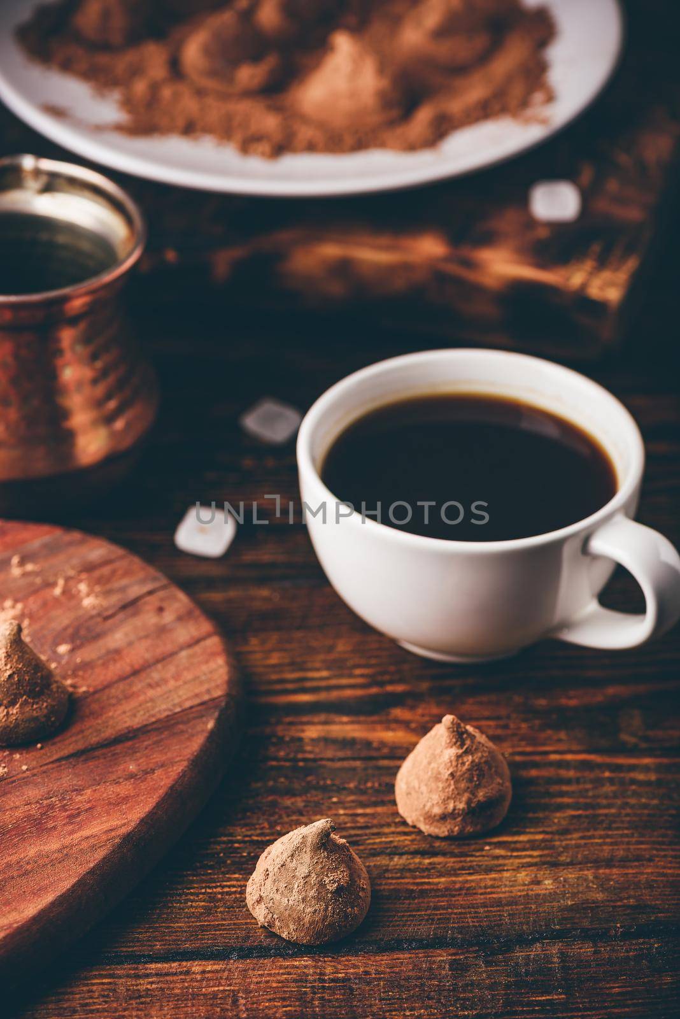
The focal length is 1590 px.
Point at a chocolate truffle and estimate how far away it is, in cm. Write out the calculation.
Location: (309, 886)
Opposite edges: (247, 905), (365, 869)
Span in the image = √((365 - 247)² + (905 - 869)²) = 123 px
Physical span ≈ 2.7 cm
Depth = focal length · physical span / span in the image = 1590 · 2.7 / 123 = 34.9 cm
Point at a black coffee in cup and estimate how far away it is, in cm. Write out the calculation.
Location: (469, 469)
Opposite edges: (325, 461), (616, 477)
Span in the image = √((616 - 325)² + (477 - 461)²) = 291 px
Physical span ≈ 7.4 cm
Depth = focal length · physical span / span in the image = 1590 · 7.4 / 291 = 40.4 cm
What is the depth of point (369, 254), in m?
0.507
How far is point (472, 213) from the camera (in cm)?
51.2
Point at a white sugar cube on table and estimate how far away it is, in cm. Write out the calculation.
Location: (205, 532)
Opposite edges: (175, 535), (235, 528)
Span in the image = √((235 - 175)² + (535 - 528)²) = 60 px
Physical span ≈ 1.7 cm
Depth = focal length · physical span / span in the image = 1590 · 1.7 / 60 = 45.0 cm
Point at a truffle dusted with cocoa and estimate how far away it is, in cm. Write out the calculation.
Location: (453, 782)
Opposite edges: (433, 835), (474, 728)
Span in the image = √((474 - 433)² + (835 - 728)²) = 115 px
Physical span ≈ 2.6 cm
Depth = focal length · physical span / span in the image = 1590 · 2.6 / 115 = 35.9 cm
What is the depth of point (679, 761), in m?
0.389
